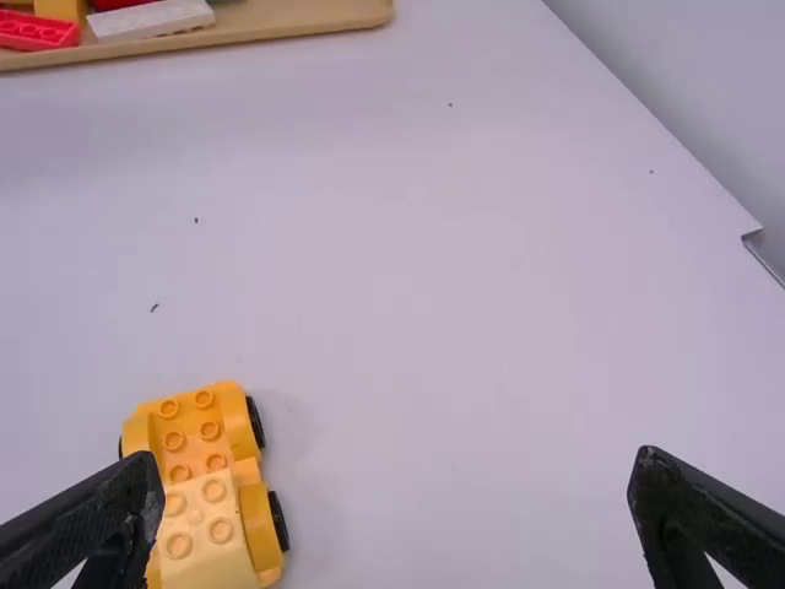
**what in-plane offset gets the end effector aligned with the lighter yellow block near 202,529 in the wrist cam view
a) 7.6 cm to the right / 9.0 cm up b) 7.6 cm to the left / 9.0 cm up c) 7.6 cm to the left / 9.0 cm down d) 7.6 cm to the right / 9.0 cm down**
c

**distance camera the lighter yellow block near 202,529
a) 8.8 cm b) 18.8 cm**
b

